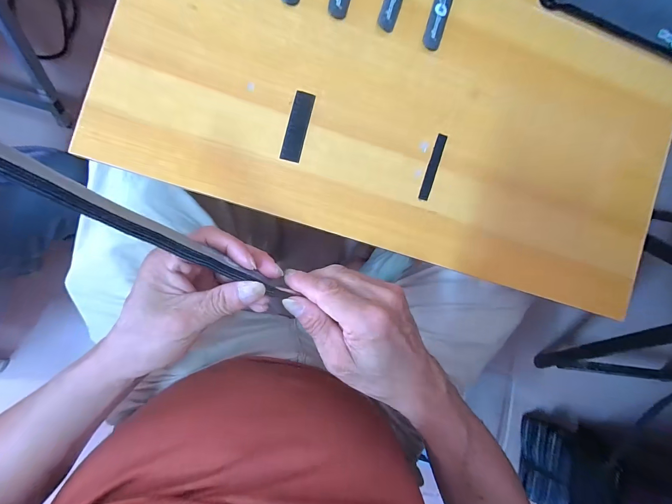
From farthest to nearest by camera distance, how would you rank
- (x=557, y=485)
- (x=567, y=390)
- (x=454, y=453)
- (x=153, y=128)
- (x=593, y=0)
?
1. (x=567, y=390)
2. (x=557, y=485)
3. (x=593, y=0)
4. (x=153, y=128)
5. (x=454, y=453)

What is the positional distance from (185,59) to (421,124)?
0.781ft

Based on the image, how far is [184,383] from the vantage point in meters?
0.30

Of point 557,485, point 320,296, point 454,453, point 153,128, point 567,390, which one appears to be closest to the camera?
point 320,296

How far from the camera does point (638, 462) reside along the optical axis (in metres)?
0.78

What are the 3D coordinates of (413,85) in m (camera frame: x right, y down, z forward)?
(0.079, -0.170, 0.323)

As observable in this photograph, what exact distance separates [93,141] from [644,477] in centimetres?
125.7

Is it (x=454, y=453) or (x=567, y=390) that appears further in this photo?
(x=567, y=390)

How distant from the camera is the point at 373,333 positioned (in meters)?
0.22

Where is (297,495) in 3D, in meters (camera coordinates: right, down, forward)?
(-0.027, 0.170, 0.220)

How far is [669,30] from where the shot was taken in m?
0.34

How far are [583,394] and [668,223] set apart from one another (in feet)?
2.09

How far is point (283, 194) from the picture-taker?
31.6 centimetres

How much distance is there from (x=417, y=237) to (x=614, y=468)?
99.3cm

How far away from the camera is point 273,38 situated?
1.013 ft

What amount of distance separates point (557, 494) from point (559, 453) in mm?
95

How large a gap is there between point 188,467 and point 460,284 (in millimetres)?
329

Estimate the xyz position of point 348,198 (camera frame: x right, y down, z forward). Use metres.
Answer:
(0.013, -0.054, 0.320)

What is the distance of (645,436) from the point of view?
2.550 feet

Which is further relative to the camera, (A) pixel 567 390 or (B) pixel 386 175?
(A) pixel 567 390

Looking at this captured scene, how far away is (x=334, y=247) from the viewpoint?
2.367 ft

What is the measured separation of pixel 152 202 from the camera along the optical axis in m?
0.34

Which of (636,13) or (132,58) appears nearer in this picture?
(132,58)
